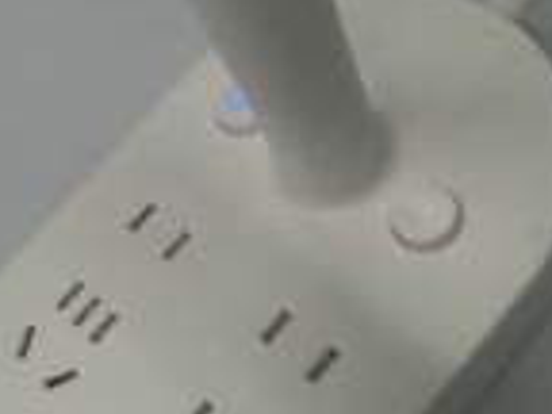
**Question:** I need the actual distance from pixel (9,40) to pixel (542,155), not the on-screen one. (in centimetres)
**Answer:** About 18.5 cm

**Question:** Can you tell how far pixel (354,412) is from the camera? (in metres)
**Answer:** About 0.159 m

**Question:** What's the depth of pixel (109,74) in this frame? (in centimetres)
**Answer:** About 25.7 cm

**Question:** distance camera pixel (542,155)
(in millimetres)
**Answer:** About 172 mm

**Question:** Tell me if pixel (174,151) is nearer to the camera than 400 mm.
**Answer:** Yes

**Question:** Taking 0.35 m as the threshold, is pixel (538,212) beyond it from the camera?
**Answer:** No

